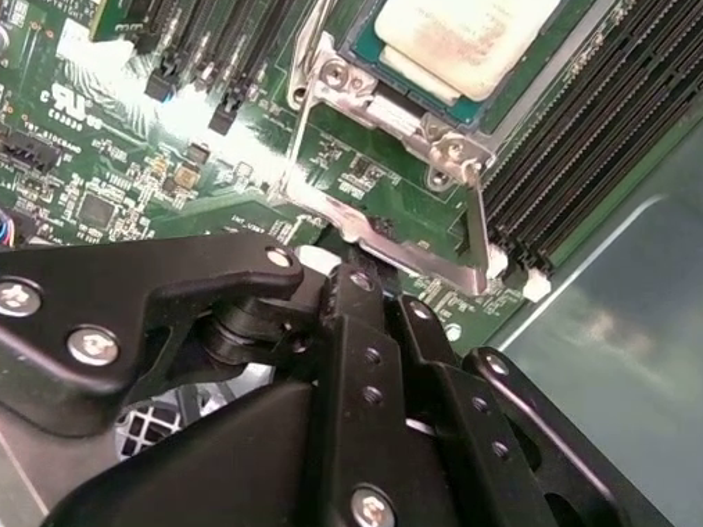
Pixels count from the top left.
Prompt: how far is pixel (108,172) from pixel (483,303) in real life
Give it in inches.
Response: approximately 5.9 inches

Prompt: what's the gap in depth from pixel (208,379) to pixel (339,150)
Give it in inches.
Response: approximately 3.4 inches

Prompt: the camera and pixel (88,157) more than 4 inches apart?
Response: yes

Prompt: depth check: pixel (316,68) vs pixel (522,207), which is farther
Response: pixel (522,207)

Prompt: In this picture, how far from the camera is pixel (108,172) in inches?
Response: approximately 7.4 inches

